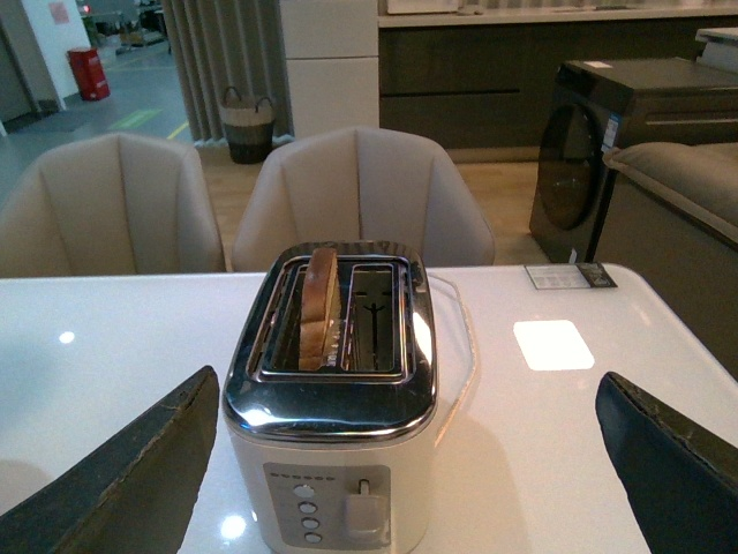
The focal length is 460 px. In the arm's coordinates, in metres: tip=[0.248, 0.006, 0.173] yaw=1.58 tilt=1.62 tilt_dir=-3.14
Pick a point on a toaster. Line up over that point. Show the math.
Toaster: at (336, 417)
Spot straight below the gripper: below the image
Gap right in the image ~ -0.033 m
Gap up in the image ~ 0.140 m
Image right, in the arm's axes = (cos(yaw), sin(yaw)) = (cos(1.58), sin(1.58)) = (-0.009, 1.000)
Image up, in the arm's axes = (-sin(yaw), cos(yaw)) = (-1.000, -0.009)
Move = gap right * image right + gap up * image up = -0.033 * (-0.009, 1.000) + 0.140 * (-1.000, -0.009) = (-0.140, -0.034) m
Goal = tip + move = (0.248, 0.006) + (-0.140, -0.034) = (0.108, -0.028) m
Length of the move = sqrt((-0.140)**2 + (-0.034)**2) = 0.144 m
Lined up already (within 0.02 m)? 0.144 >= 0.02, so no
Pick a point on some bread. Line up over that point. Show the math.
Bread: at (319, 305)
Spot straight below the gripper: below the image
Gap right in the image ~ -0.047 m
Gap up in the image ~ 0.220 m
Image right, in the arm's axes = (cos(yaw), sin(yaw)) = (cos(1.58), sin(1.58)) = (-0.009, 1.000)
Image up, in the arm's axes = (-sin(yaw), cos(yaw)) = (-1.000, -0.009)
Move = gap right * image right + gap up * image up = -0.047 * (-0.009, 1.000) + 0.220 * (-1.000, -0.009) = (-0.220, -0.049) m
Goal = tip + move = (0.248, 0.006) + (-0.220, -0.049) = (0.028, -0.043) m
Length of the move = sqrt((-0.220)**2 + (-0.049)**2) = 0.225 m
Lined up already (within 0.02 m)? 0.225 >= 0.02, so no
